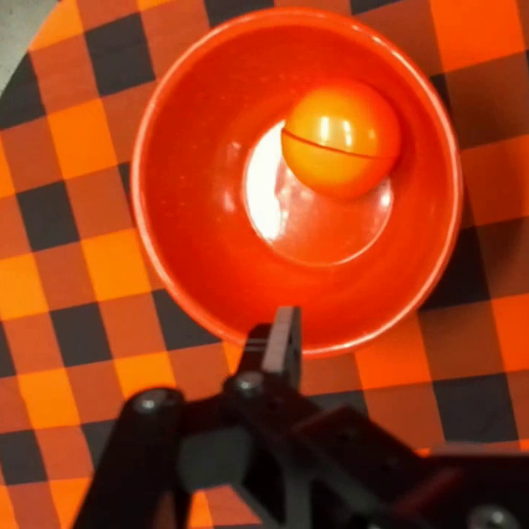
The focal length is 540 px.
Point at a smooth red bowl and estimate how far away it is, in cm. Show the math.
Position in the image: (242, 76)
Edges: (134, 156), (460, 202)
Apparent size = √((460 - 134)² + (202 - 156)²) = 329 px
Real size ≈ 16.0 cm
Depth = focal length · real size / apparent size = 540 · 16.0 / 329 = 26.3 cm
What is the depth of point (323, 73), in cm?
27.2
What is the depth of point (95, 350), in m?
0.360
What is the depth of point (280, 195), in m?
0.307
